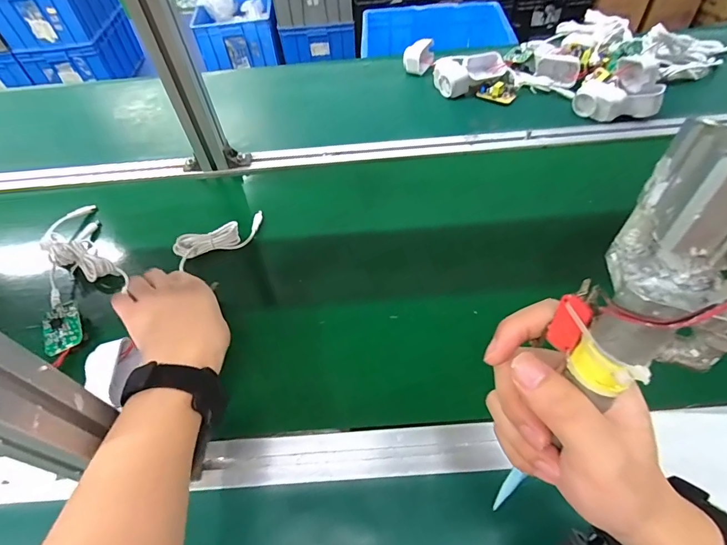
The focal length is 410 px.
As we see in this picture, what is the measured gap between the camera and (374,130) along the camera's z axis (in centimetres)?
81.2

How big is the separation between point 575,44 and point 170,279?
2.559 ft

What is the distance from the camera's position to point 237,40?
234.6 centimetres

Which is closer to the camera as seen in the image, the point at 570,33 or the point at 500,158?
the point at 500,158

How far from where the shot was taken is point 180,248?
0.527 m

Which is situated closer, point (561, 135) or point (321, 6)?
point (561, 135)

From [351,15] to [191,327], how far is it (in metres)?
2.466

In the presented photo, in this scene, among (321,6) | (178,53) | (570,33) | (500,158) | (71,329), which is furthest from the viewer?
(321,6)

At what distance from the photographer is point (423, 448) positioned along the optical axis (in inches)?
14.51

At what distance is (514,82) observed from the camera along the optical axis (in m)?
0.727

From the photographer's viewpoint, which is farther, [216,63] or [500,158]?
[216,63]

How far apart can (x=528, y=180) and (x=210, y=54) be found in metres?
2.349

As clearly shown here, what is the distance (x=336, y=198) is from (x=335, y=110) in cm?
24.1

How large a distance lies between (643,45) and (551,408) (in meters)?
0.832

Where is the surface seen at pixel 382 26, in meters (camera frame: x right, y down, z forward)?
(0.061, -0.803, 1.339)

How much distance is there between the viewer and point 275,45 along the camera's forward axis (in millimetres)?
2387

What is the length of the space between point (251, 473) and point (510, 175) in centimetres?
53.6

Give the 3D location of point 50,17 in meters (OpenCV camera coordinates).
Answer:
(-1.615, -1.318, 2.122)

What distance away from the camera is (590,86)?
0.667 m

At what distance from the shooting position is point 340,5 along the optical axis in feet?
7.404

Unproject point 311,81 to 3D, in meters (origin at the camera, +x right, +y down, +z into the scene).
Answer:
(-0.105, -0.385, 0.829)

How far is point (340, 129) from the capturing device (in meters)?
0.816

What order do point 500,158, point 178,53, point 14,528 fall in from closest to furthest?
point 14,528 < point 178,53 < point 500,158
